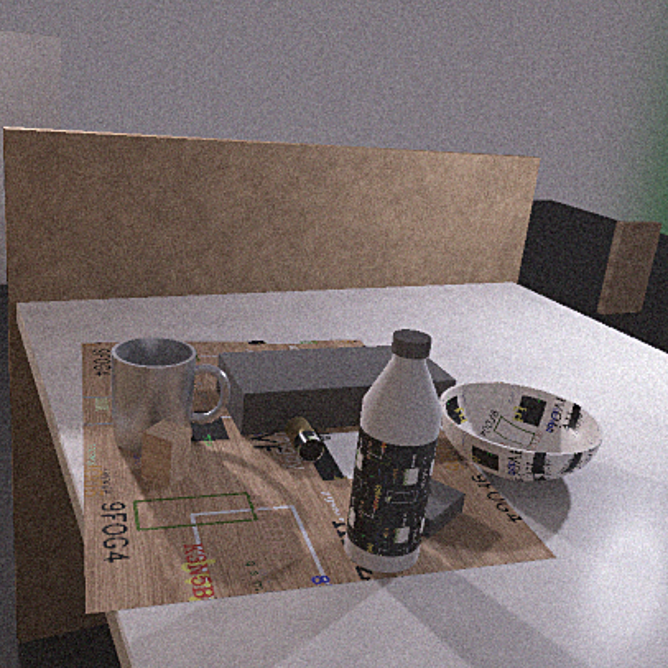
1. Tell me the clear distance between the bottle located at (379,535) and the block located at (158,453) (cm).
16.8 centimeters
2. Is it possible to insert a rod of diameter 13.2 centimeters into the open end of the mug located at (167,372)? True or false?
False
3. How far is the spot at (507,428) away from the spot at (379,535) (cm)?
30.1 centimeters
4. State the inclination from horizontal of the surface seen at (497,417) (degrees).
44°
